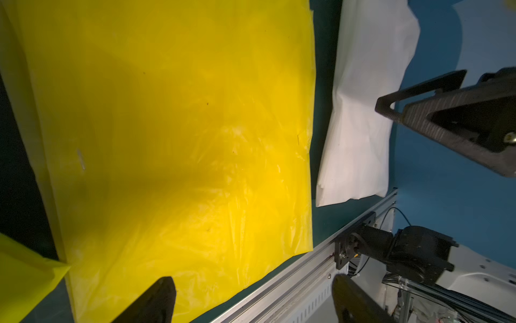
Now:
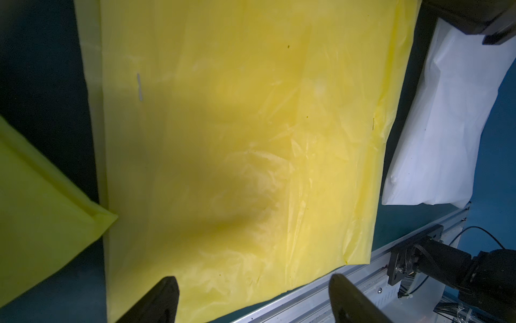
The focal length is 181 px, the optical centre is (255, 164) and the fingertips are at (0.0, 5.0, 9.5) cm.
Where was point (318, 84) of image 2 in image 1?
[239, 125]
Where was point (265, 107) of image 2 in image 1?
[194, 153]
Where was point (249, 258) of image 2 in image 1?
[202, 272]
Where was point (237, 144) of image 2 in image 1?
[175, 186]
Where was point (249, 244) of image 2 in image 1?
[199, 261]
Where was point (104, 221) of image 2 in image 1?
[59, 271]
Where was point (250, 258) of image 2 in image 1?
[203, 271]
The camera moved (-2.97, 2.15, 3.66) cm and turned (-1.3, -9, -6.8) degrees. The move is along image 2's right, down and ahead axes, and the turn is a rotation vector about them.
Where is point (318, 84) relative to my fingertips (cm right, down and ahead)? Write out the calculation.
Same point in image 1: (239, 125)
Lens distortion: small
Without the rotation = (239, 125) rotated by (1.3, 9, 6.8) degrees = (272, 121)
Shift in x = 272 - 318 = -46 px
Pixels from centre = 272 - 255 = 17 px
Depth = (focal length · move right - pixels from centre · move ahead) / shift = (181 · (-2.97) - 17 · 3.66) / (-46) = (-537.57 - 62.22) / (-46) = -599.79 / (-46) = 13.0 cm
Right of the camera ≈ 4.5 cm
Down from the camera ≈ -5.4 cm
Offset = (right, down, depth) - fingertips = (4.5, -5.4, 13.0) - (0.0, 5.0, 9.5) = (4.5, -10.4, 3.5) cm
Between the fingers? no
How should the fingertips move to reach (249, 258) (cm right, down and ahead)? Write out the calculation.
Same point in image 1: (202, 272)
Lens distortion: small
Without the rotation = (202, 272) rotated by (1.3, 9, 6.8) degrees = (221, 258)
Shift in x = 221 - 249 = -28 px
Pixels from centre = 221 - 255 = -34 px
Depth = (focal length · move right - pixels from centre · move ahead) / shift = (181 · (-2.97) - (-34) · 3.66) / (-28) = (-537.57 - (-124.44)) / (-28) = -413.13 / (-28) = 14.8 cm
Right of the camera ≈ -0.5 cm
Down from the camera ≈ 7.2 cm
Offset = (right, down, depth) - fingertips = (-0.5, 7.2, 14.8) - (0.0, 5.0, 9.5) = (-0.5, 2.2, 5.3) cm
Between the fingers? no
